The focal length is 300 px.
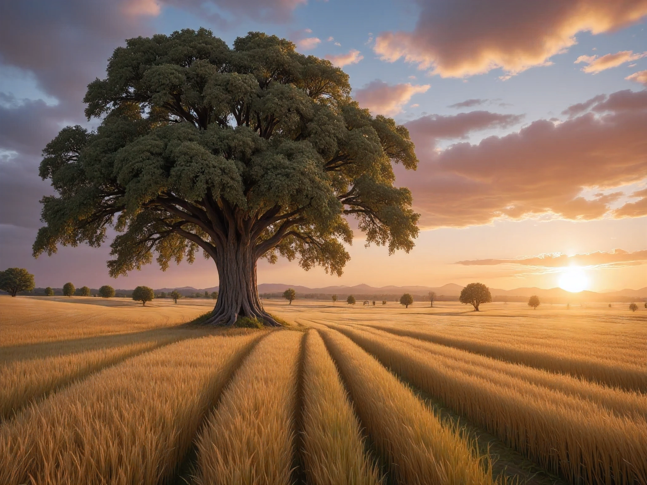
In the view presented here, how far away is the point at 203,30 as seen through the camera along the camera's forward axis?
21516 mm

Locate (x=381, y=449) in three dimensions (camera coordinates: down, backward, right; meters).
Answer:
(2.47, -3.56, 0.70)

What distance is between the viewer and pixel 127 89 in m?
20.4

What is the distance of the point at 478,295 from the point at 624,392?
79999 mm

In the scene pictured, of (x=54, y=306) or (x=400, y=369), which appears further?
(x=54, y=306)

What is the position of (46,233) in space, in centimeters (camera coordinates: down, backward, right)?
(-52, -1697, -1573)

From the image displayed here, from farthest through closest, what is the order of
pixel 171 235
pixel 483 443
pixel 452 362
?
pixel 171 235 > pixel 452 362 > pixel 483 443

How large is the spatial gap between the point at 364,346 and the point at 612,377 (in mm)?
7698

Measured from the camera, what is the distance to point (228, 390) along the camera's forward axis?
5008 mm

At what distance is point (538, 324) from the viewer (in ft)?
90.2

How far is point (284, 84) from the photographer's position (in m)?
19.4

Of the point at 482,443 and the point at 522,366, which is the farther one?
the point at 522,366

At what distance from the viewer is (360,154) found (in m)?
18.5

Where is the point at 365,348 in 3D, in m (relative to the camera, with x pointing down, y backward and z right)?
(4.42, -12.49, 1.75)

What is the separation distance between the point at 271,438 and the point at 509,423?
3603 mm

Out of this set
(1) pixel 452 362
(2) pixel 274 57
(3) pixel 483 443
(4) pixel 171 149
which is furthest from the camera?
(2) pixel 274 57

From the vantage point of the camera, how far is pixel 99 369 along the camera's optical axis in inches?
275

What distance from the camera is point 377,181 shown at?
20859mm

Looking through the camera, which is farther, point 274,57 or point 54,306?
point 54,306

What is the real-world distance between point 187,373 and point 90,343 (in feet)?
26.3

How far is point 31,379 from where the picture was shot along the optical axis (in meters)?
5.51

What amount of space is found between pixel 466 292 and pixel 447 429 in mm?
85370

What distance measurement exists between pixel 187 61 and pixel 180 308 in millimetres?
39992
